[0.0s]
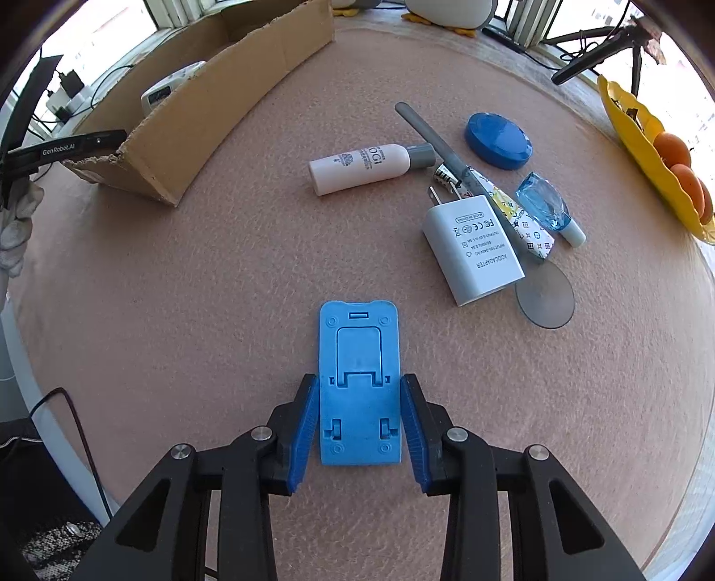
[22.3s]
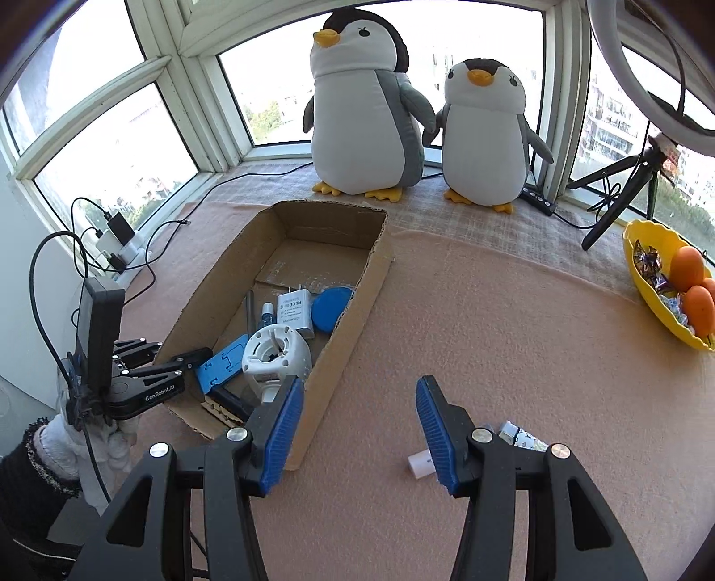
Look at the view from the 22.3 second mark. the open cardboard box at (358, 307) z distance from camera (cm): 24
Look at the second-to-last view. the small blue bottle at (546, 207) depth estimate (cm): 13
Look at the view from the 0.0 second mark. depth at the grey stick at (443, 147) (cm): 14
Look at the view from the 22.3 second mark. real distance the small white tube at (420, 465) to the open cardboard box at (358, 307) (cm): 14
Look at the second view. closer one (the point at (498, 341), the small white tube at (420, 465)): small white tube at (420, 465)
